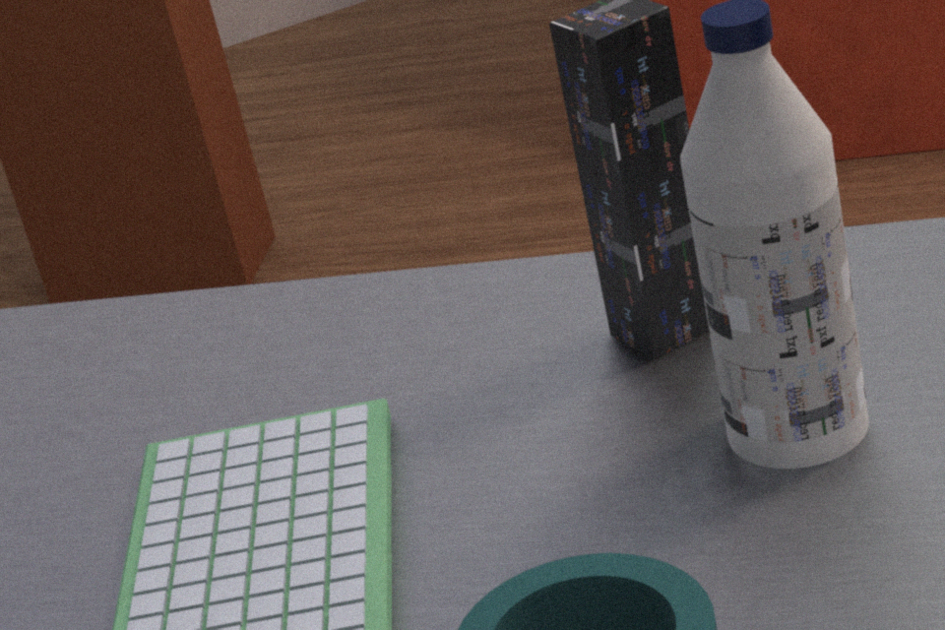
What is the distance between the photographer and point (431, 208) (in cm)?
300.9

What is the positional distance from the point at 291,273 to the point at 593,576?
207.8 cm

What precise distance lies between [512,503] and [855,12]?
187.8 centimetres

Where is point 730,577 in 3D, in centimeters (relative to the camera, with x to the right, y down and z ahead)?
(11.4, 11.6, 93.0)

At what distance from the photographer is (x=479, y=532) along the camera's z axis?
1.00m

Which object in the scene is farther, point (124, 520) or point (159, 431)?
point (159, 431)

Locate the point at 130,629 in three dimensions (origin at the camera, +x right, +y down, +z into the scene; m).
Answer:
(-0.156, 0.144, 0.959)

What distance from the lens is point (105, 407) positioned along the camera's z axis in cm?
117.9

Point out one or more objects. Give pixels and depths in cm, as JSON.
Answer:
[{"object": "bottle", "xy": [772, 253], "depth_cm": 93.6}]

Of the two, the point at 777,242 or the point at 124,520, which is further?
the point at 124,520

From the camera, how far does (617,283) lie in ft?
3.61

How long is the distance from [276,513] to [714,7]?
0.32 m

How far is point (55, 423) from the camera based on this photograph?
1.17m

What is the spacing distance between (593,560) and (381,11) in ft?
9.67

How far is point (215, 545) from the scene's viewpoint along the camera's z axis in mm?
1010

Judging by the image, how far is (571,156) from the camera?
306.6 cm

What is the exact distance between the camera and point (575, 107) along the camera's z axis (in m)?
1.06

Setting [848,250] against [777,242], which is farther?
[848,250]
